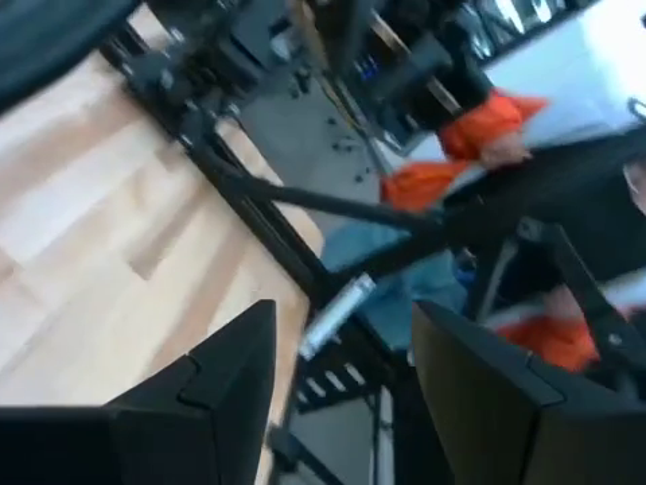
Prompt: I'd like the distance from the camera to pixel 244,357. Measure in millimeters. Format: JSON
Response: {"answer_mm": 73}

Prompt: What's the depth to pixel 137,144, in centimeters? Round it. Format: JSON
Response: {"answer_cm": 52}

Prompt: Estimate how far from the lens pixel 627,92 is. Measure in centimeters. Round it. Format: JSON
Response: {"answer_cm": 383}

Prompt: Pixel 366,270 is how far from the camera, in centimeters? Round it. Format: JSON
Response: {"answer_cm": 67}

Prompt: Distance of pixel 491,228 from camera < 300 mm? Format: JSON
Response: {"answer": false}

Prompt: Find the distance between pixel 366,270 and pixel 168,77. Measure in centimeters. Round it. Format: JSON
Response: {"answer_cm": 39}

